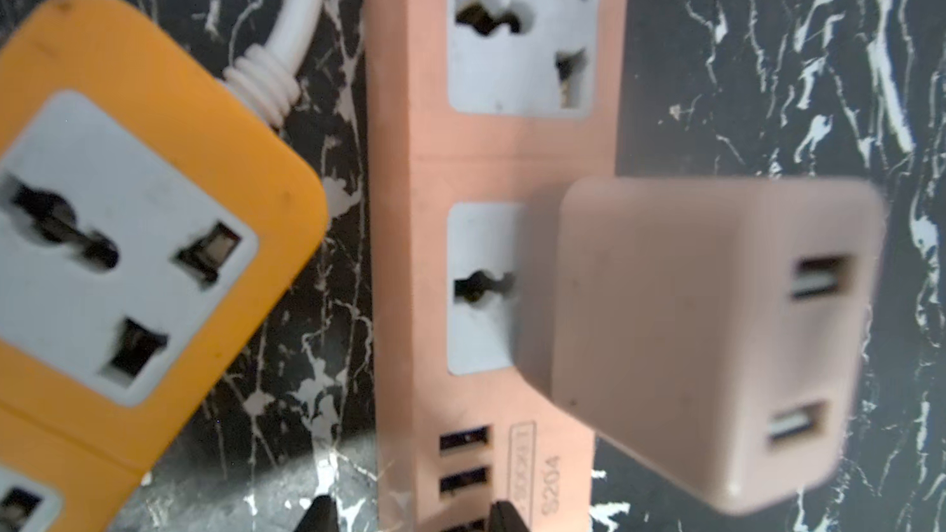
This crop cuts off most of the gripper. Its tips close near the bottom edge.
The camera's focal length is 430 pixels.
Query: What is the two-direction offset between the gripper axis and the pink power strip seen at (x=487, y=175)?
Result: Right 1.3 cm and up 6.9 cm
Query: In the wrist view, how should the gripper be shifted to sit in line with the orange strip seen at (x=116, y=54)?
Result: Left 4.2 cm and up 8.8 cm
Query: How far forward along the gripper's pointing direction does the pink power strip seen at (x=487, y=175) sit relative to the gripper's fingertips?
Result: 1.9 cm
